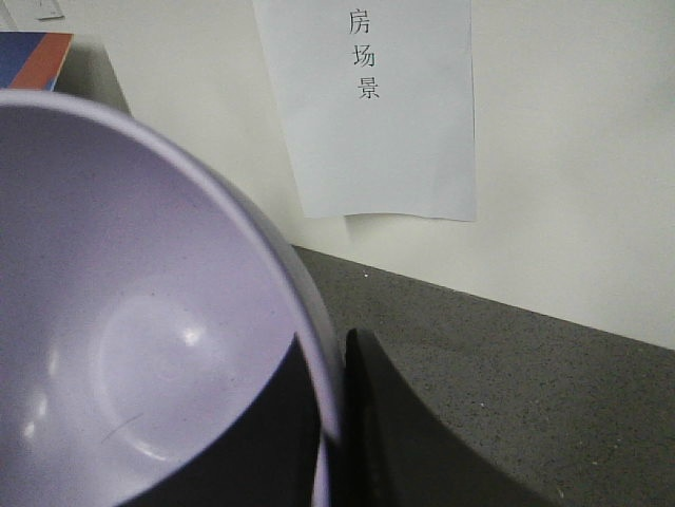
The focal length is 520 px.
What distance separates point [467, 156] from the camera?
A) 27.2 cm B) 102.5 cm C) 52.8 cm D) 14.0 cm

C

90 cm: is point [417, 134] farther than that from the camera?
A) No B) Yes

A

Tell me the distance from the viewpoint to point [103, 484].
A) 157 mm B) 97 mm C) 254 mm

A

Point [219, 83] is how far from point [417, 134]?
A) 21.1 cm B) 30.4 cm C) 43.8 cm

B

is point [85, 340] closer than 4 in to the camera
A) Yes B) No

B

